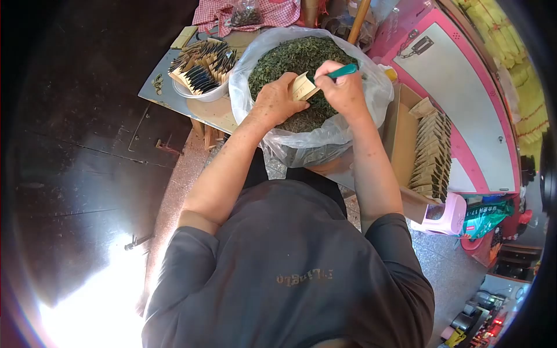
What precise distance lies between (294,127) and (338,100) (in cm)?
12.4

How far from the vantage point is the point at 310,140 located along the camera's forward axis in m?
0.320

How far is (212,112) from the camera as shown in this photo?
0.418m

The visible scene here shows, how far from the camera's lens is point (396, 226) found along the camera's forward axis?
24.4 cm

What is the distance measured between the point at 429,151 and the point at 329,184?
1.203 feet

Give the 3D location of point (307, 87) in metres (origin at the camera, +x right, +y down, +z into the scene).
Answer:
(0.044, -0.156, 0.301)

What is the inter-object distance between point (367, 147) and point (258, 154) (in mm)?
351

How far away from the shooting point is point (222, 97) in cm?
41.9

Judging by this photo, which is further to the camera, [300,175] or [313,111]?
[300,175]

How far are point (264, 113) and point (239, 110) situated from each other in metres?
0.090

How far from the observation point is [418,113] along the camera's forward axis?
476mm

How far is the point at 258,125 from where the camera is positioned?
275mm

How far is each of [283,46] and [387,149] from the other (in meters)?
0.379

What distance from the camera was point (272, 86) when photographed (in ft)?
0.940

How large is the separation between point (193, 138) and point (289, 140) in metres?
0.808

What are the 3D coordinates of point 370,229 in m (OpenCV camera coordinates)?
(0.155, 0.102, 0.277)

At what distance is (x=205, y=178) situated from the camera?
0.254 metres

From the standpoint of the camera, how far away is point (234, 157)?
0.894 ft

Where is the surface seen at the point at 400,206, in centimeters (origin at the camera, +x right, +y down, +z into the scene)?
(21.2, 6.3, 26.8)
